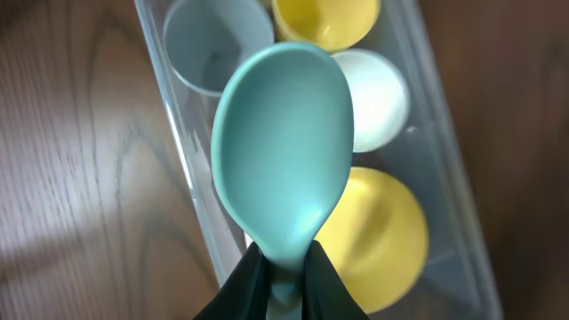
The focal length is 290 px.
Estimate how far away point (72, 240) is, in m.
0.271
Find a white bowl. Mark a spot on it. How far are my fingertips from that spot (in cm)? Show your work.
Where the fingertips would meet: at (281, 264), depth ~ 9.5 cm
White bowl: at (376, 80), depth ~ 21.6 cm
Forward = object depth - fingertip depth = 21.6 - 9.5 = 12.1 cm
Right of the fingertips ~ 7.1 cm
Down from the fingertips ~ -9.4 cm
Distance = sqrt(forward**2 + right**2 + down**2) = sqrt(12.1**2 + 7.1**2 + (-9.4)**2) = 16.9 cm
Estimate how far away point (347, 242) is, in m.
0.266
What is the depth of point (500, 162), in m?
0.317
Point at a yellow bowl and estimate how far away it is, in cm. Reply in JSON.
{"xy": [326, 22], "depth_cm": 26.4}
